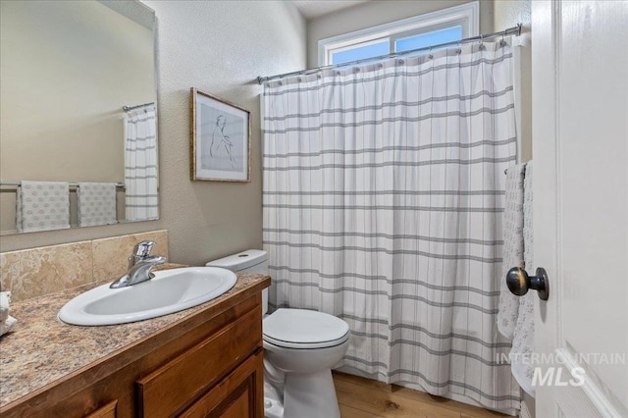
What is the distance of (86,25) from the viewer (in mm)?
1111

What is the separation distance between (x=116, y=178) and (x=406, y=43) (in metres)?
2.36

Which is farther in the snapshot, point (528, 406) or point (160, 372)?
point (528, 406)

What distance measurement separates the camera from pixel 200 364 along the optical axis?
2.60ft

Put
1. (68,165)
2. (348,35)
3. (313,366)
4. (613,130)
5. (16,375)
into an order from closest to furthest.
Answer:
(613,130), (16,375), (68,165), (313,366), (348,35)

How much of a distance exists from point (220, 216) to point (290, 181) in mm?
528

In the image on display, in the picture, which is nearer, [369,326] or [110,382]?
[110,382]

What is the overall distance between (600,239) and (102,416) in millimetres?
891

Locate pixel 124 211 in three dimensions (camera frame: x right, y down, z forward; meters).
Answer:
(-0.77, 0.01, 1.23)

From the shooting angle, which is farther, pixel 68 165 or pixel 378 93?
pixel 378 93

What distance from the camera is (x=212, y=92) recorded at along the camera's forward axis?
5.54ft

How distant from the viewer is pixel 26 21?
95cm

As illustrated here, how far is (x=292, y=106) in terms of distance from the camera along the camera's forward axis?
2.02m

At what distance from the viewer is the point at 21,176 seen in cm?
93

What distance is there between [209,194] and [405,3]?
212 cm

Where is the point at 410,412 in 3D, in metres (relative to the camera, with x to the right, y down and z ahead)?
(0.52, 1.09, 1.61)

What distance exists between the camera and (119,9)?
3.99 feet

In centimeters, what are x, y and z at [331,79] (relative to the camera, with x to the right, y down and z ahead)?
(11, -82, 191)

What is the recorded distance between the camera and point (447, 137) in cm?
163

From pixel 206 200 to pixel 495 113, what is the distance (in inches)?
62.7

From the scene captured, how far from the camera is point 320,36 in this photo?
8.68 ft

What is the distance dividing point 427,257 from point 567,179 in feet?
4.01

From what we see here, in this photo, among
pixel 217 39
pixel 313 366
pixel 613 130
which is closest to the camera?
pixel 613 130
